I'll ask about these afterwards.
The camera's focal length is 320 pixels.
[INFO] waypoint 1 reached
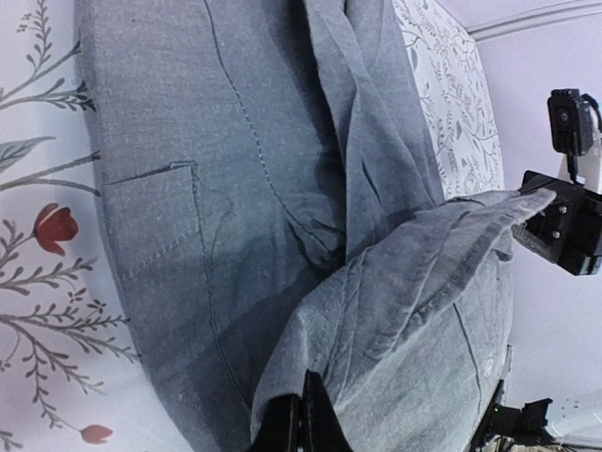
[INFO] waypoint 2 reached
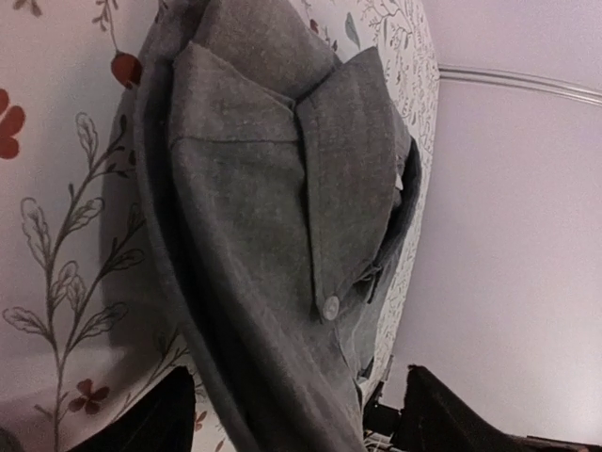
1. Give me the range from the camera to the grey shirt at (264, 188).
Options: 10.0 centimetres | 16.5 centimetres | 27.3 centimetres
10.0 centimetres
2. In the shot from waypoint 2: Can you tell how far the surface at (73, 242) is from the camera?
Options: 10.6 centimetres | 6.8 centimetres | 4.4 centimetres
6.8 centimetres
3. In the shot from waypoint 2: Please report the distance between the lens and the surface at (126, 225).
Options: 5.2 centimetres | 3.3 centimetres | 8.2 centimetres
8.2 centimetres
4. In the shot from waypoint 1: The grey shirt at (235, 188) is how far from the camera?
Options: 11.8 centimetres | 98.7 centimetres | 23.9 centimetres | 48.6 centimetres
11.8 centimetres
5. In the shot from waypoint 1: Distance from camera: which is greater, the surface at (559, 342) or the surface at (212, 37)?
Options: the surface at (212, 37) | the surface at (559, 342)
the surface at (559, 342)
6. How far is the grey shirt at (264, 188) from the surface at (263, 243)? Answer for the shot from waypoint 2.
1.8 centimetres
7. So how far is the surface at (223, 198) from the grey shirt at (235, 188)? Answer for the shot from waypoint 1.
0.7 centimetres
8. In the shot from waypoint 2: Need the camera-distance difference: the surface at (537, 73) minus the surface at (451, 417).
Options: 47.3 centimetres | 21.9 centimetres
47.3 centimetres
